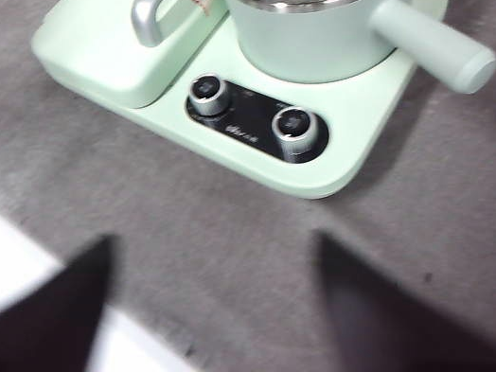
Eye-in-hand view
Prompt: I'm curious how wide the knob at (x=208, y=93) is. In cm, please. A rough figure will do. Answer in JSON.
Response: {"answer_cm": 3}

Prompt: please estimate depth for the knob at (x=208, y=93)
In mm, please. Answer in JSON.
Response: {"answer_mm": 363}

